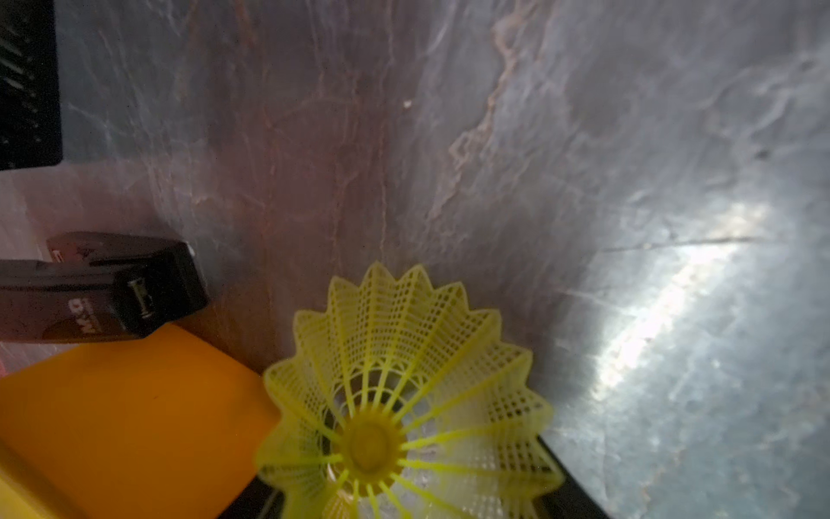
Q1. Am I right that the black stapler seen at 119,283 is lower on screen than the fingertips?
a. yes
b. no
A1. b

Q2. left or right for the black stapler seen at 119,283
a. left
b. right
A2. a

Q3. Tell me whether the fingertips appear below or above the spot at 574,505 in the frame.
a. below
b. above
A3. b

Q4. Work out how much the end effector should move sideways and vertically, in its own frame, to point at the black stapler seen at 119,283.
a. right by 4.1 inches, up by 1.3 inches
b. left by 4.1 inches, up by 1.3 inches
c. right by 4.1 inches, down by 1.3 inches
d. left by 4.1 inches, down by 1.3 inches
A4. b

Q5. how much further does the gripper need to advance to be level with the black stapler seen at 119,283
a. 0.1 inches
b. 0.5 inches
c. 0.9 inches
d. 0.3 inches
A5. c

